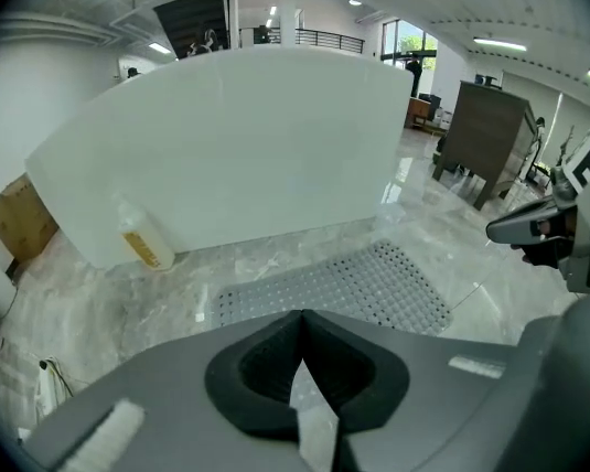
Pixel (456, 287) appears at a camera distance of 0.417 m.
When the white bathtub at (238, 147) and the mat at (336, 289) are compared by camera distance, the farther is the mat.
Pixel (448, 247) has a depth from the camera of 0.537 m.
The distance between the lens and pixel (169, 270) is 0.521 m.
